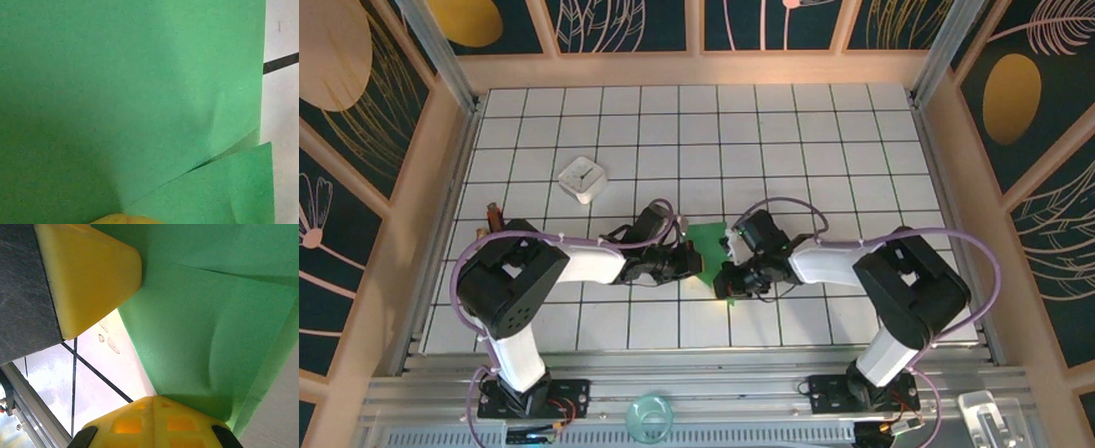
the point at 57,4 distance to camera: 0.07 m
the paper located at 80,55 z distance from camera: 0.08 m
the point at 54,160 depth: 0.08 m
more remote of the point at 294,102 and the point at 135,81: the point at 294,102
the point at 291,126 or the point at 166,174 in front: the point at 166,174
